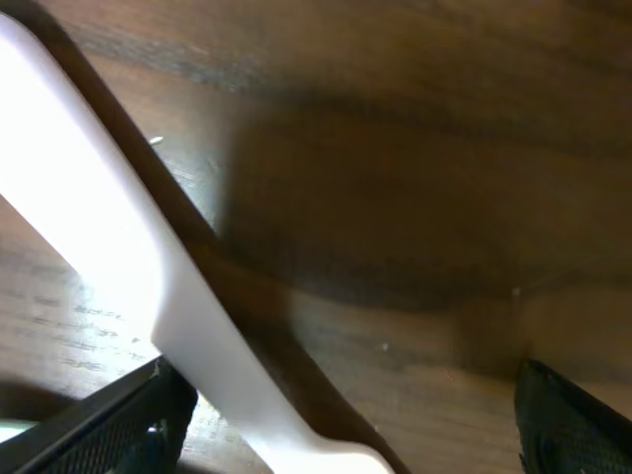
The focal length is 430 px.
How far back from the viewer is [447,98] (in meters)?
0.07

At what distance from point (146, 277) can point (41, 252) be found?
0.081 feet

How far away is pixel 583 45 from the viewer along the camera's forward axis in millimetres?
67

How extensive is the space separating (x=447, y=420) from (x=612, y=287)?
0.154ft

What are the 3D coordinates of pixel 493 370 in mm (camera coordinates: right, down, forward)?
(39, 30, 92)

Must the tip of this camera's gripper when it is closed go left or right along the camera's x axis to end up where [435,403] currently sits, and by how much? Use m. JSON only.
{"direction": "right", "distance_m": 0.020}

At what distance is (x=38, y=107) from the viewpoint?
76 mm

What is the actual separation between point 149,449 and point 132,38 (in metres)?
0.07

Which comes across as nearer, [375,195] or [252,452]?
[375,195]

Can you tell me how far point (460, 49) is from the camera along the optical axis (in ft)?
0.23

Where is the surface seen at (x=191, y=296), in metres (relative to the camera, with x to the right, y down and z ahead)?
(-0.025, 0.012, 0.087)

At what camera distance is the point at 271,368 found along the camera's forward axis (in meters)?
0.10

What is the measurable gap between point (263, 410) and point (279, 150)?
0.183ft

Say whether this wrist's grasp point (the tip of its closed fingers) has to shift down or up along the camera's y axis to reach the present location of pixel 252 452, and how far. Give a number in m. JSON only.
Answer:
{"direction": "down", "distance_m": 0.019}

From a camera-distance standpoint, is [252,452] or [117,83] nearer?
[117,83]

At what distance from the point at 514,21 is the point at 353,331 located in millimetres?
65

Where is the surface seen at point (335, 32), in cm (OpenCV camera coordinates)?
(0.3, -3.4, 7.1)

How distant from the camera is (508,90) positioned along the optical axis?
0.233ft

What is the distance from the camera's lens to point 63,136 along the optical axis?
0.255 feet

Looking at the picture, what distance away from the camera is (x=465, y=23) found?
0.07 m

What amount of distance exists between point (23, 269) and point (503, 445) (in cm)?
11.5

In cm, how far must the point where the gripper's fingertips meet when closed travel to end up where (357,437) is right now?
1.6

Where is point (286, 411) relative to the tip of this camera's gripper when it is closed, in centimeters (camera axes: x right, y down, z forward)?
(-1.4, 0.4, 0.1)

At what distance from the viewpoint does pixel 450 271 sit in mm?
84

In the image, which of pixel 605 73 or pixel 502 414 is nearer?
pixel 605 73
